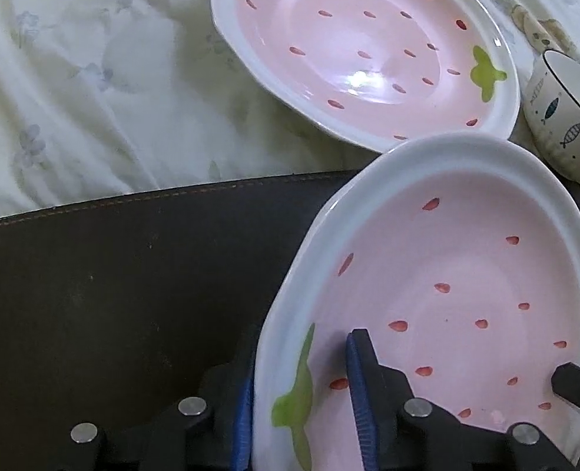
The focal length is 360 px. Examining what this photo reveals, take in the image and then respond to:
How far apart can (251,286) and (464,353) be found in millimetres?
98

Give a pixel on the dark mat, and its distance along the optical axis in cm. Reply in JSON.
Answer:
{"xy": [96, 294], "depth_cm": 13.1}

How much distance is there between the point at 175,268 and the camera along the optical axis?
0.140 metres

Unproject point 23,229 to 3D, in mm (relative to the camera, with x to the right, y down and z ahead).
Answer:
(-117, -4, 128)

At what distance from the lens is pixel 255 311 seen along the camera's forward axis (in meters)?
0.143

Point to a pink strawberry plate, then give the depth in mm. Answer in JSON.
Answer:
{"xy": [455, 282], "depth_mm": 142}

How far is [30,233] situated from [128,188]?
5.0cm

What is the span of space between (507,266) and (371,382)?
10.6 centimetres

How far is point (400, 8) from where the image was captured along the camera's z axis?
0.205 metres

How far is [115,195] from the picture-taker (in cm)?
14.2

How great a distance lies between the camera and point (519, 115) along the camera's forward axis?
209 mm

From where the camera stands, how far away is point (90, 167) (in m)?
0.141

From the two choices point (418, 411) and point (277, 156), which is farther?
point (277, 156)

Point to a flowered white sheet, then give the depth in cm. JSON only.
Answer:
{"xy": [66, 46], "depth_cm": 14.7}

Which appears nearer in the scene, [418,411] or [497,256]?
[418,411]

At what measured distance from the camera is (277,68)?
17.1 cm

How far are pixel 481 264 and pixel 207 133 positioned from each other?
0.451ft

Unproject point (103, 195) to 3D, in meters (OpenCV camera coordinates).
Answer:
(-0.080, -0.017, 0.140)

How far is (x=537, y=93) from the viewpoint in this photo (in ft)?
0.597

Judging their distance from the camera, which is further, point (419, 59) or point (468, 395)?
point (419, 59)
